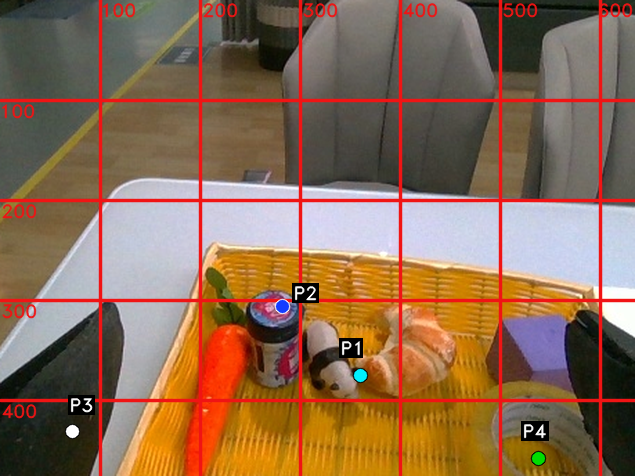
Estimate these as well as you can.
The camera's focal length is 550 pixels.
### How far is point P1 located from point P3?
roughly 43.2 centimetres

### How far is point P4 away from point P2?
roughly 23.9 centimetres

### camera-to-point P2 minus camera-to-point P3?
roughly 38.6 centimetres

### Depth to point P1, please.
roughly 49.7 centimetres

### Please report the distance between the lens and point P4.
roughly 46.0 centimetres

